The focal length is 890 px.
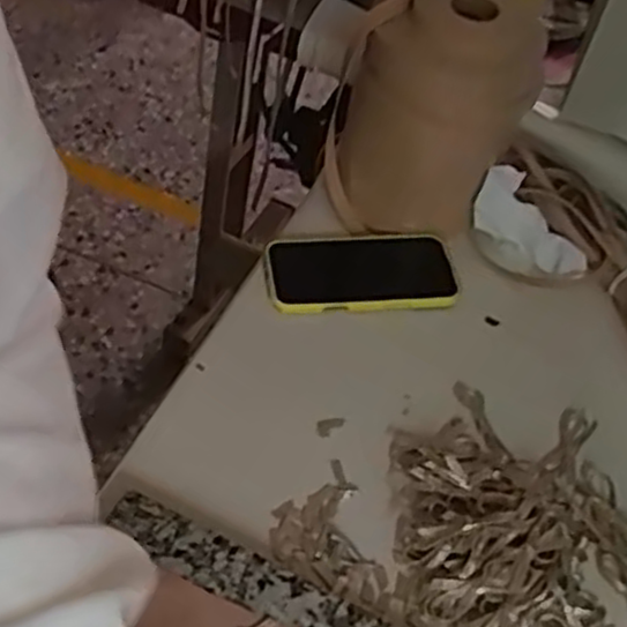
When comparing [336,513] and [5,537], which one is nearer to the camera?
[5,537]

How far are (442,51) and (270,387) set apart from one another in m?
0.310

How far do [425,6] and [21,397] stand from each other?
1.797 ft

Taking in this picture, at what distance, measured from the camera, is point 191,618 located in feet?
1.806

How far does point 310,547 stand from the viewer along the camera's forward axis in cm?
61.9

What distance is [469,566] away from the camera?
0.597 meters

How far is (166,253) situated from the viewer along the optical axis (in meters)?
1.828

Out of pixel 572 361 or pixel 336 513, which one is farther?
pixel 572 361

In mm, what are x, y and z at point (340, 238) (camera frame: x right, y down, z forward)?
(24, -70, 823)

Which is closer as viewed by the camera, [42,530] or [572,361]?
[42,530]

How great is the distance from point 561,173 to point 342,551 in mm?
423

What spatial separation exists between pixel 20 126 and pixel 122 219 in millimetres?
1710

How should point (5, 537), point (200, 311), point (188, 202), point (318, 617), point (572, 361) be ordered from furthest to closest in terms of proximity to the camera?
point (188, 202), point (200, 311), point (572, 361), point (318, 617), point (5, 537)

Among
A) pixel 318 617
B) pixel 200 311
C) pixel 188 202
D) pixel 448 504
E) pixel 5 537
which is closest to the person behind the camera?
pixel 5 537

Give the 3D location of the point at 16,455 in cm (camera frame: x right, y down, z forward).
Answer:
(-11.4, 5.5, 33.3)

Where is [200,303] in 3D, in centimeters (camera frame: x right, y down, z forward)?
(-20.7, -1.9, 160.4)

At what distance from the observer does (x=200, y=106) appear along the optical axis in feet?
6.942

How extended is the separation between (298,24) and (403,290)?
385mm

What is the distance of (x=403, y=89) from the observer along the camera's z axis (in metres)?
0.750

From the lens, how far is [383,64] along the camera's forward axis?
29.70 inches

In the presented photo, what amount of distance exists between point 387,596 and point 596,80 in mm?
721

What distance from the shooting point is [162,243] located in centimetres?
186.8

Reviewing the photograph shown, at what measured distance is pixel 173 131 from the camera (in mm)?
2125
